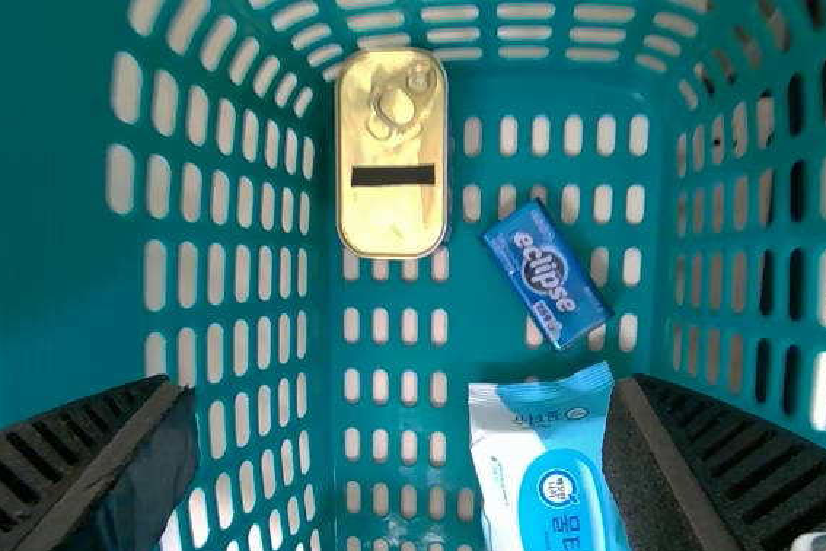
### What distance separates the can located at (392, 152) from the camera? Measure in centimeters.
About 28.0 cm

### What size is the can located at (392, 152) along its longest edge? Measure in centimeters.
About 10.1 cm

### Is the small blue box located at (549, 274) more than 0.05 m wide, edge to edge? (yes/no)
No

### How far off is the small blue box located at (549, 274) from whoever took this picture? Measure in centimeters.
About 30.5 cm

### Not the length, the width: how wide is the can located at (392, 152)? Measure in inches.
About 2.2 in

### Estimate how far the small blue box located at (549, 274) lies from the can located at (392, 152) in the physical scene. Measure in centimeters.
About 10.3 cm

